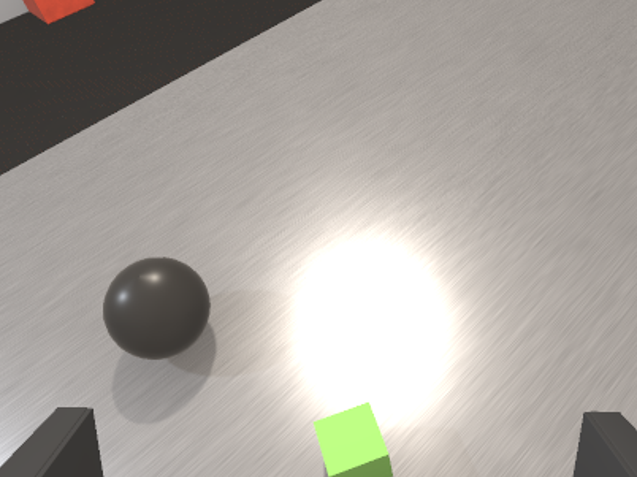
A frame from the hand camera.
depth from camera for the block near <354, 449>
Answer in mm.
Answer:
Maybe 221 mm.
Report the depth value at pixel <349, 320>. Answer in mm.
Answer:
About 298 mm.
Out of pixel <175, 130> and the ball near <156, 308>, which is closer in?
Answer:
It looks like the ball near <156, 308> is nearer.
